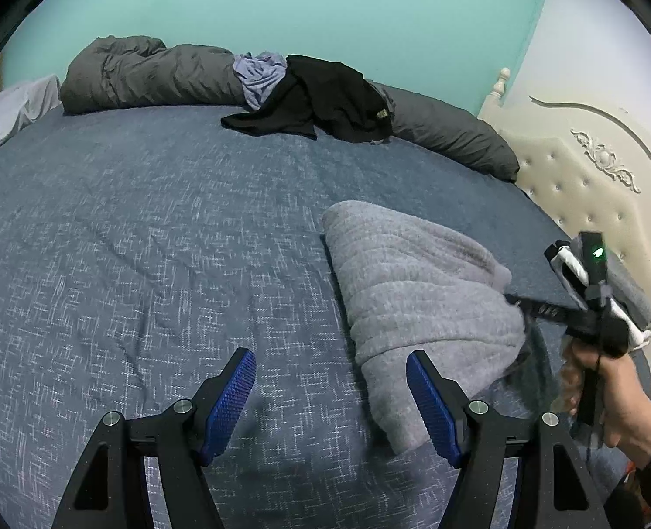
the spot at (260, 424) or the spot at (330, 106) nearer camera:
The spot at (260, 424).
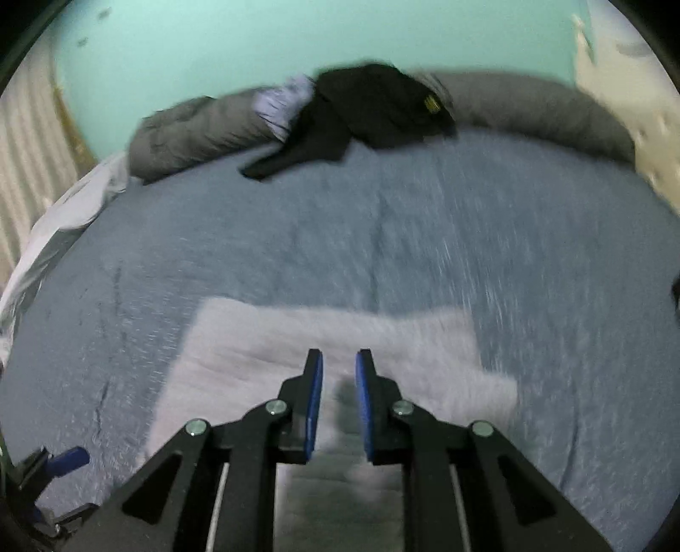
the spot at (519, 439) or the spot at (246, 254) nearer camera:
The spot at (519, 439).
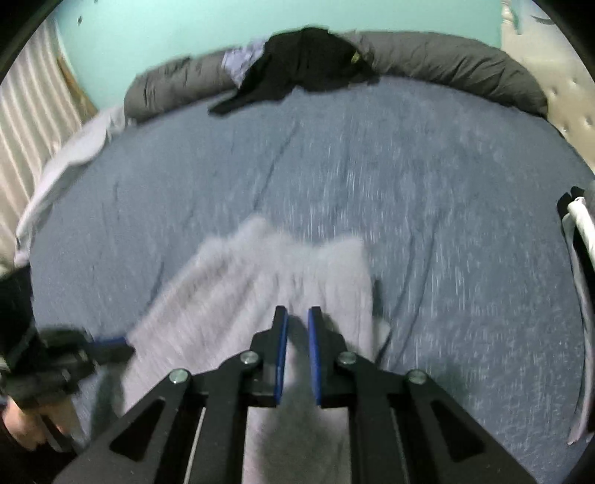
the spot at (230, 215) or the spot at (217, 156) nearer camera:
The spot at (230, 215).
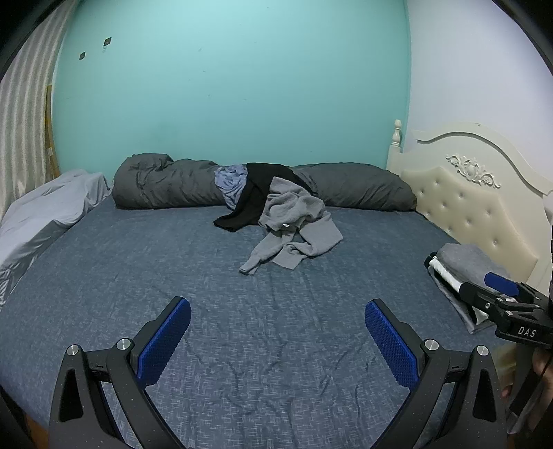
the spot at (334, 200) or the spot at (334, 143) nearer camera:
The spot at (334, 200).
